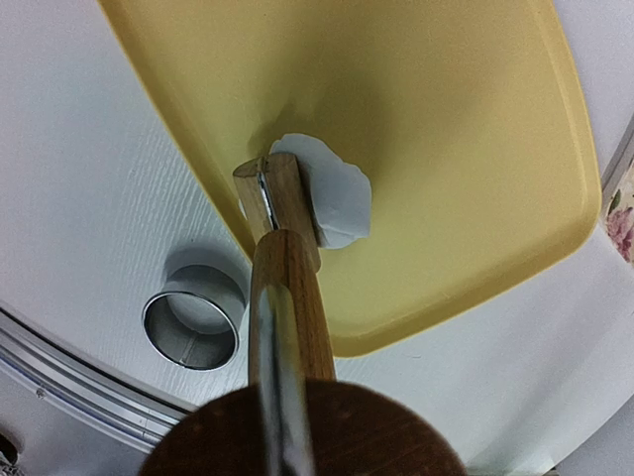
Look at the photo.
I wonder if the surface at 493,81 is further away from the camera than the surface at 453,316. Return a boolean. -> false
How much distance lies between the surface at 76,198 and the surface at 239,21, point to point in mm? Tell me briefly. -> Roughly 153 millimeters in a straight line.
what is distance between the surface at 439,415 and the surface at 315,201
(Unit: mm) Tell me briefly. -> ~235 millimeters
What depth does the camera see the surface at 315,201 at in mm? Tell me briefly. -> Around 159 millimeters.
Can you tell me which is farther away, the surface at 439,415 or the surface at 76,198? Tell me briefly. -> the surface at 439,415
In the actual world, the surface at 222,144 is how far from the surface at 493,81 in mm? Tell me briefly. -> About 154 millimeters.
